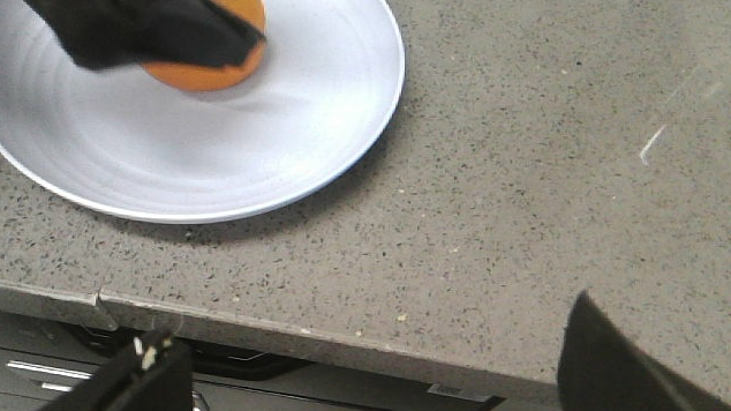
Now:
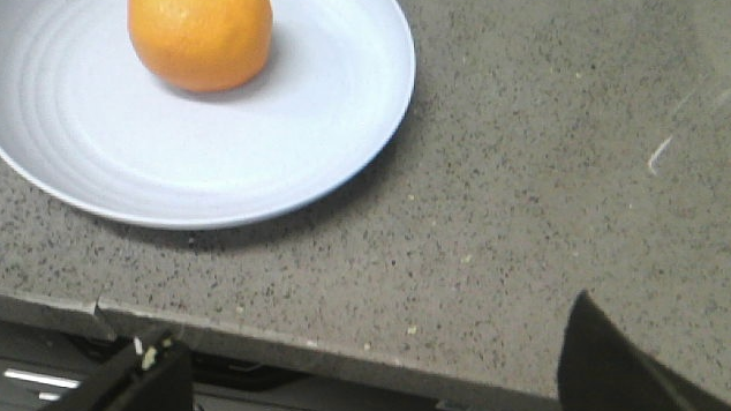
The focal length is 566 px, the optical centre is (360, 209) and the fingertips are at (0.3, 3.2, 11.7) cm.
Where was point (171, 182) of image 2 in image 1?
[168, 179]
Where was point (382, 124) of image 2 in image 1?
[373, 120]
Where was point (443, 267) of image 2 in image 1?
[432, 257]
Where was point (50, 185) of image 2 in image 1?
[50, 182]
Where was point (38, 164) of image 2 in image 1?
[39, 162]
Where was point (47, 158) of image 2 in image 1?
[48, 156]
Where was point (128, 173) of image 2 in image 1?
[127, 170]
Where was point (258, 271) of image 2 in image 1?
[254, 263]
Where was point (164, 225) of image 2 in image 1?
[162, 220]
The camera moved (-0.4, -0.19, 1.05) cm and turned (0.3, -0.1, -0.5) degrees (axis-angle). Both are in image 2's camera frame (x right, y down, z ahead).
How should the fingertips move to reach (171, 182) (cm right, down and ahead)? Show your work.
Same point in image 1: (168, 179)
Lens distortion: small
Corrected for the turn = (168, 179) rotated by (-0.3, 0.1, 0.5) degrees = (169, 180)
Disparity in x = 169 - 171 = -2 px, too small to triangulate
Depth by eye: about 28.6 cm
Right of the camera = (x - centre x) * depth / focal length = (171 - 360) * 28.6 / 566 = -9.6 cm
Down from the camera = (y - centre y) * depth / focal length = (182 - 209) * 28.6 / 566 = -1.4 cm
From the fingertips = (right, down, depth) - fingertips = (-9.6, -1.4, 28.6) - (0.3, 3.2, 11.7) = (-9.9, -4.6, 16.9) cm
Is that point where the fingertips would close? no
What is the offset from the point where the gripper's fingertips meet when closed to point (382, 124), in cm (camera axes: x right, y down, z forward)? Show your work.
Same point in image 1: (373, 120)
Lens distortion: small
Corrected for the turn = (373, 120) rotated by (-0.3, 0.1, 0.5) degrees = (375, 123)
Disparity in x = 375 - 382 = -7 px, too small to triangulate
Depth by eye: about 29.7 cm
Right of the camera = (x - centre x) * depth / focal length = (382 - 360) * 29.7 / 566 = 1.2 cm
Down from the camera = (y - centre y) * depth / focal length = (124 - 209) * 29.7 / 566 = -4.5 cm
From the fingertips = (right, down, depth) - fingertips = (1.2, -4.5, 29.7) - (0.3, 3.2, 11.7) = (0.9, -7.7, 18.0) cm
Is that point where the fingertips would close? no
